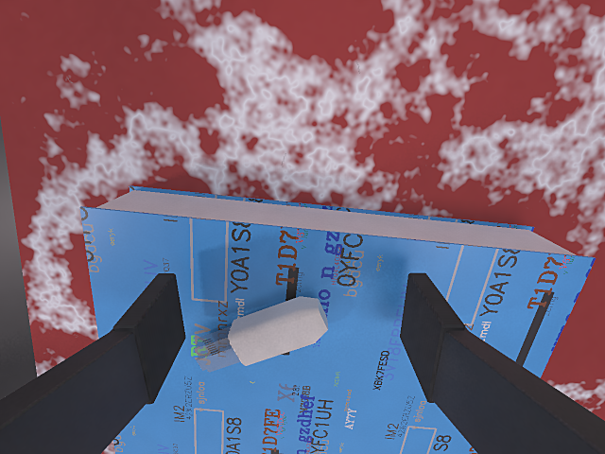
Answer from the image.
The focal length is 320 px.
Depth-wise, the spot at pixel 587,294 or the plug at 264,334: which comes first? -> The plug at 264,334
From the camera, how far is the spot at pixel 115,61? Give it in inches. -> Around 4.8 inches
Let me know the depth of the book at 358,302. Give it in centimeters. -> Around 11.8 centimeters
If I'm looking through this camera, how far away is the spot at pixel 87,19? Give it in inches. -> Around 4.6 inches
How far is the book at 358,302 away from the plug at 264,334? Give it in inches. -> Around 1.4 inches
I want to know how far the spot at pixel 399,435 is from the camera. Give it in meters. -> Around 0.142 meters
